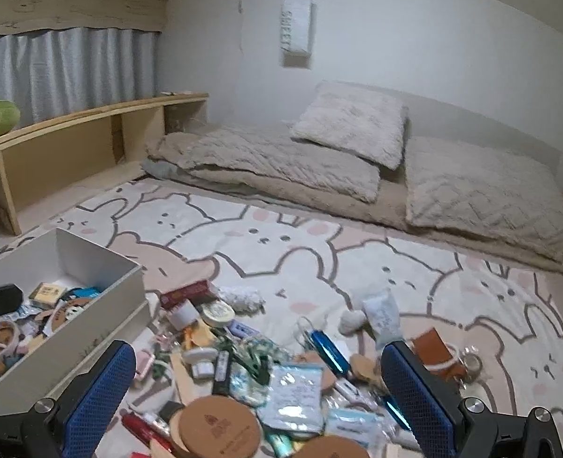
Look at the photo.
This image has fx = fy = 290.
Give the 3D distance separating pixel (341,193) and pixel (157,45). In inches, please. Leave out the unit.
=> 51.2
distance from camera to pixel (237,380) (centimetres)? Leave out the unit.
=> 35.0
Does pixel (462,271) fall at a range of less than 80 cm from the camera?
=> Yes.
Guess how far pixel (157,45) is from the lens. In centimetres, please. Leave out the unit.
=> 126.1
